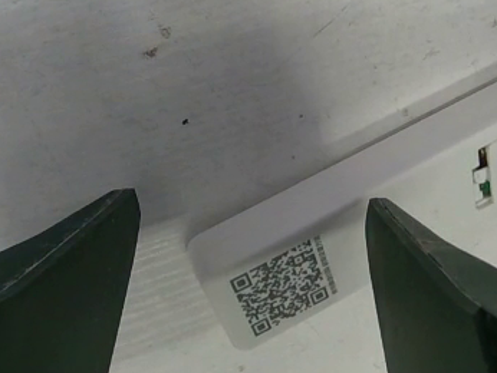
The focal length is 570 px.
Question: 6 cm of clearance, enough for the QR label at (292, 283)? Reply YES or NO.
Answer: YES

